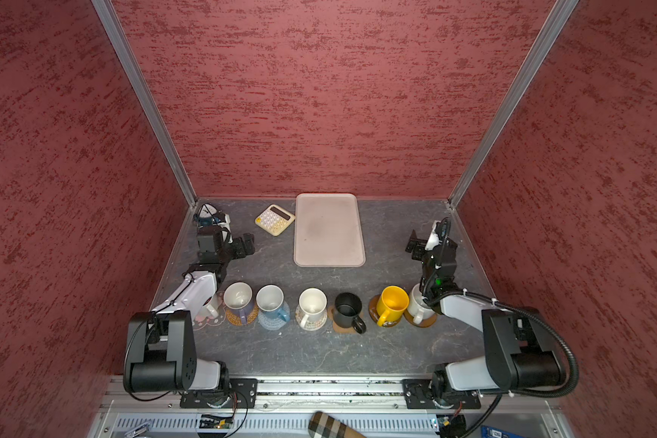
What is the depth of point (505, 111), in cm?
92.9
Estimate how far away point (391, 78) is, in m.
0.854
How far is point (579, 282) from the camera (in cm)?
68.7
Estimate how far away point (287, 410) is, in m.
0.738
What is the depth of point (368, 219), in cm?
116.6
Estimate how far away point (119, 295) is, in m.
0.806
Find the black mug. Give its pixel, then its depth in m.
(347, 306), 0.901 m
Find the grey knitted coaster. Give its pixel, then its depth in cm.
(277, 323), 88.3 cm
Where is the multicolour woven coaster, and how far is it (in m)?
(311, 324), 0.875 m
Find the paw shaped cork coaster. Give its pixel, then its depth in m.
(338, 330), 0.873 m
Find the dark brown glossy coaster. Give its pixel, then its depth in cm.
(372, 307), 91.5 cm
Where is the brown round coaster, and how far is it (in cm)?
(426, 322), 87.6 cm
